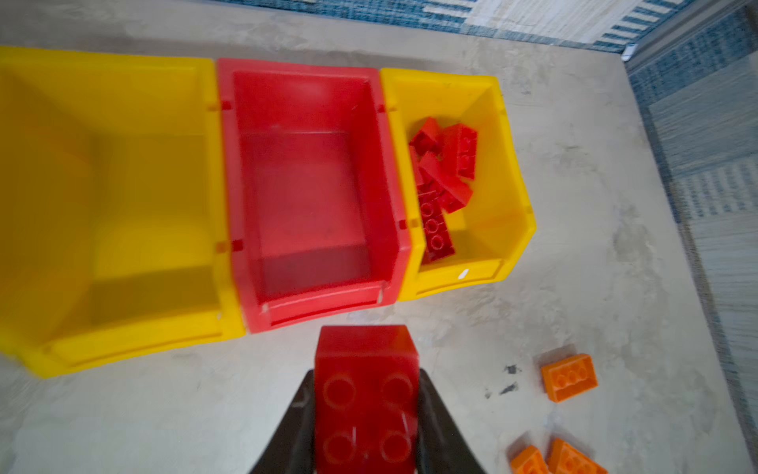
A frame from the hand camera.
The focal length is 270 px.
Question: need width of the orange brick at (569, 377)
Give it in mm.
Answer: about 39 millimeters

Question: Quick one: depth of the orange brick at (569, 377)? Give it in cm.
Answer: about 29.4 centimeters

